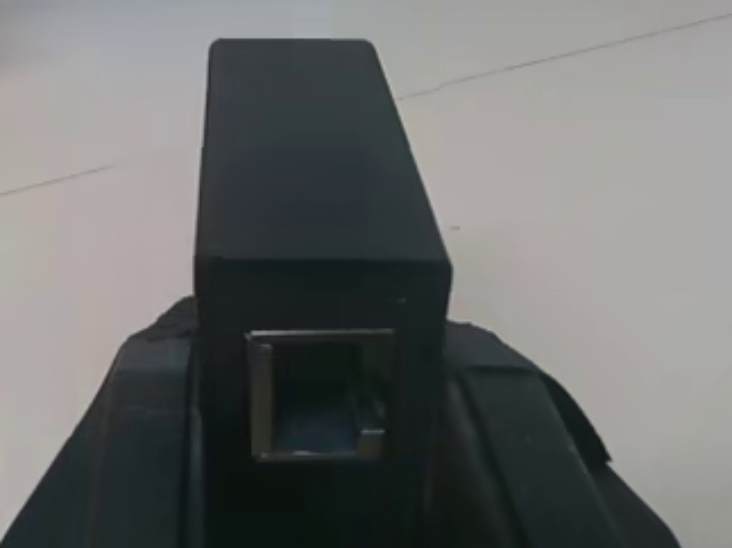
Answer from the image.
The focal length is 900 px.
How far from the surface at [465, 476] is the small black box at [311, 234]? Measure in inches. 0.9
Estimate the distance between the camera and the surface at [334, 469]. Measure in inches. 3.0
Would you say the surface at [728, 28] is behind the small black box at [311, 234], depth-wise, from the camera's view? Yes
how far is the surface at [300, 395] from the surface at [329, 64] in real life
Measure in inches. 1.7
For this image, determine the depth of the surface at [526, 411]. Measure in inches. 2.9
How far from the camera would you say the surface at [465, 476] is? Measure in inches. 2.8
